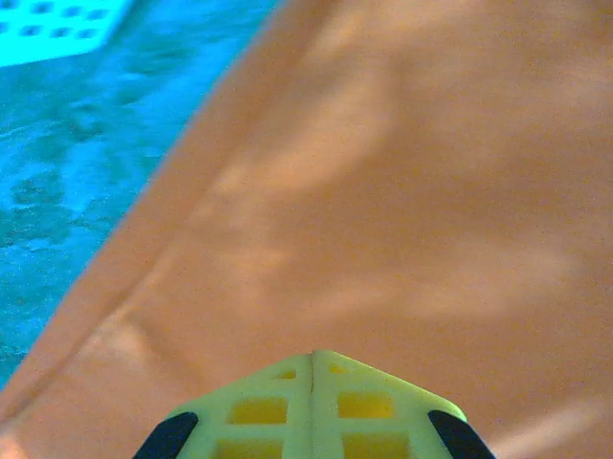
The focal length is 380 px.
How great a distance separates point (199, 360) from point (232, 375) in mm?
22

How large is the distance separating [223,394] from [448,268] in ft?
0.37

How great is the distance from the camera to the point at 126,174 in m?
0.20

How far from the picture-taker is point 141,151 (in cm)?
19.3

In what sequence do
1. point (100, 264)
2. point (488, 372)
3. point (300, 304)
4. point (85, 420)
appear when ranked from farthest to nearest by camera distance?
1. point (85, 420)
2. point (100, 264)
3. point (300, 304)
4. point (488, 372)

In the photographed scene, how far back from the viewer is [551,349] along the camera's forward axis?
0.15 metres

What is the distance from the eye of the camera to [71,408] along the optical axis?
0.28 meters

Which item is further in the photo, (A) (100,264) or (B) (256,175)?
(A) (100,264)

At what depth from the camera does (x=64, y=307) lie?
0.820 ft

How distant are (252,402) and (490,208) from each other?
0.11 m

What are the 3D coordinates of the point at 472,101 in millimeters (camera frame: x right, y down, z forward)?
(60, -46, 135)

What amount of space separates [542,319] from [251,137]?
142 mm

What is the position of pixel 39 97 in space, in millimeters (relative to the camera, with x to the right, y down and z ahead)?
(-152, -75, 210)

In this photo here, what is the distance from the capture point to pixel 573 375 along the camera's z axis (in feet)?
0.48

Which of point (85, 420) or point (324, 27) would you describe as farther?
point (85, 420)

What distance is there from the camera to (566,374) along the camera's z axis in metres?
0.15

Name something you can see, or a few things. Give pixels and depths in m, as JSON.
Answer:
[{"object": "fabric", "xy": [431, 191], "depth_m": 0.148}]

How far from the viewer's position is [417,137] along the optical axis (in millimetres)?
144
